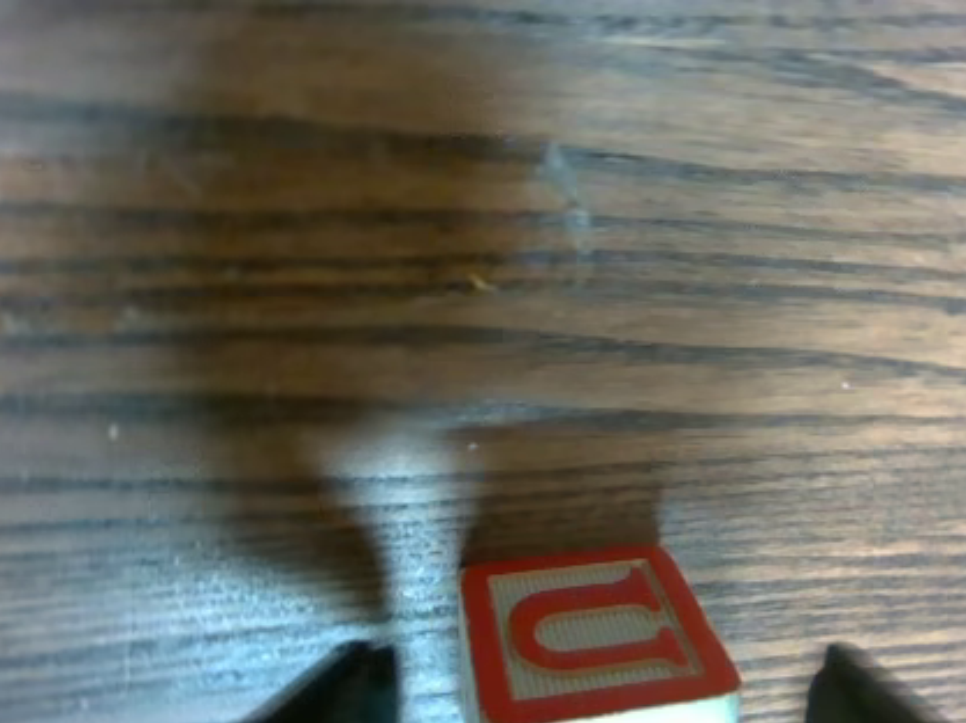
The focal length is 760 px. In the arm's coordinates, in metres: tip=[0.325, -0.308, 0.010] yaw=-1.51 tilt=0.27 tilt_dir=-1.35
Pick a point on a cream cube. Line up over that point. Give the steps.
Cream cube: pixel (601, 673)
Going straight down, the gripper lands at: (572, 685)
Offset right in the image ≈ 0.001 m
Offset up in the image ≈ 0.008 m
Image right, in the arm's axes = (cos(yaw), sin(yaw)) = (cos(-1.51), sin(-1.51)) = (0.061, -0.998)
Image up, in the arm's axes = (-sin(yaw), cos(yaw)) = (0.998, 0.061)
Move = offset right × image right + offset up × image up = 0.001 × (0.061, -0.998) + 0.008 × (0.998, 0.061) = (0.008, -0.001) m
Target = tip + move = (0.325, -0.308) + (0.008, -0.001) = (0.333, -0.309) m
Distance to move = √(0.008² + (-0.001)²) = 0.008 m
Lined up already (within 0.02 m)? 0.008 < 0.02, so yes
